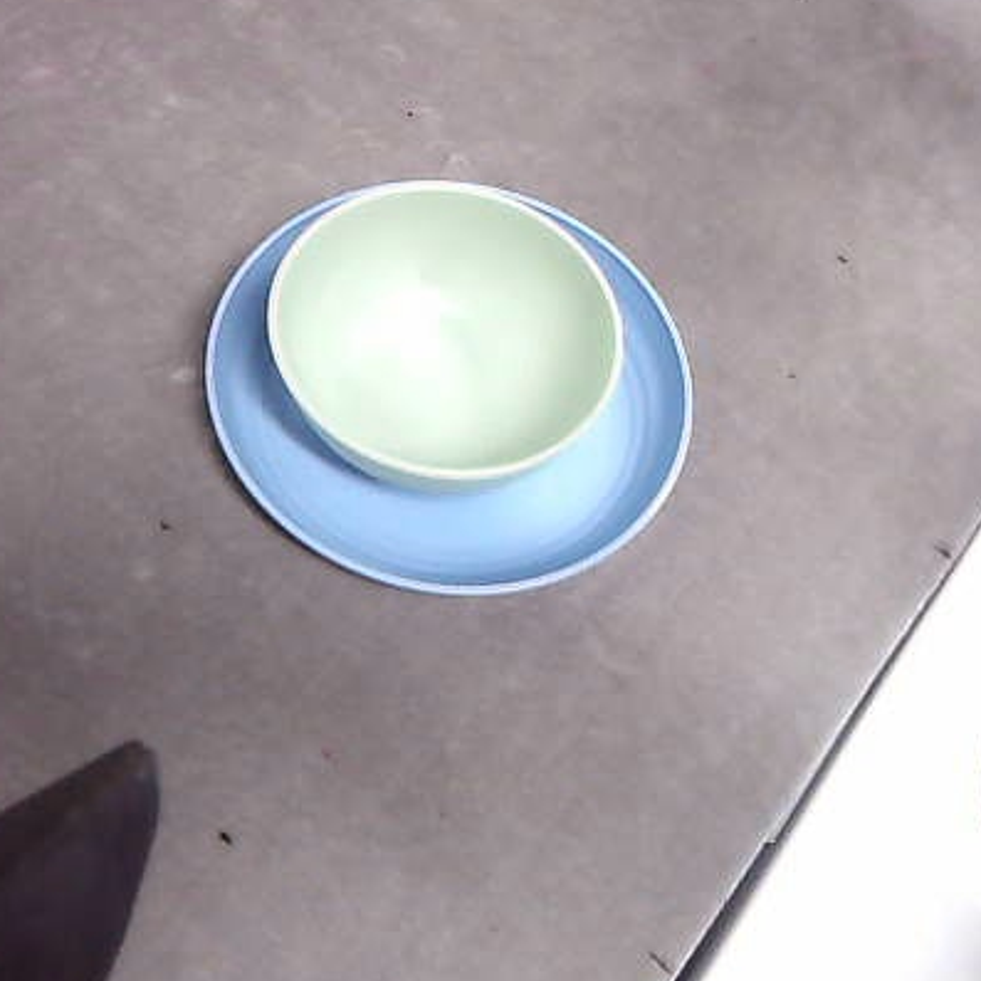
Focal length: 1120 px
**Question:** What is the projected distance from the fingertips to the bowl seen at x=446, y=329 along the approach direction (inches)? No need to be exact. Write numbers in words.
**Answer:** Fifteen inches.

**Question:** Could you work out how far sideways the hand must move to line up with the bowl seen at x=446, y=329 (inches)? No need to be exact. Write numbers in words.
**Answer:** Left two inches.

